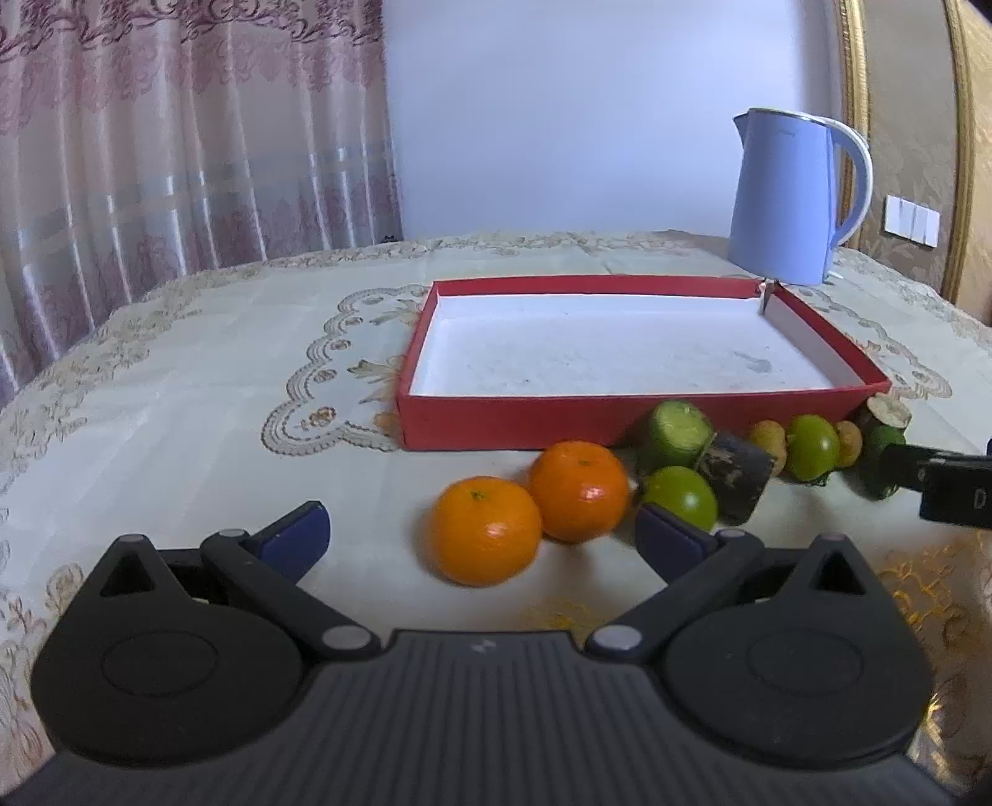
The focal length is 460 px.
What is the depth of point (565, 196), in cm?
113.7
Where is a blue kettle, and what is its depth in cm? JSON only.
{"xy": [787, 233], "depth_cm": 46.9}
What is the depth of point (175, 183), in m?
0.675
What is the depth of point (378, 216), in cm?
130.7
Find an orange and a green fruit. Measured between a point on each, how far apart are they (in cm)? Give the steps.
Orange: pixel (483, 521), depth ≈ 15.7 cm
Green fruit: pixel (680, 491), depth ≈ 16.7 cm
Offset across the image ≈ 7.7 cm
Depth offset = 16.7 - 15.7 = 1.0 cm
Straight-line distance = √(offset across the image² + depth offset²) = √(7.7² + 1.0²) = 7.8 cm
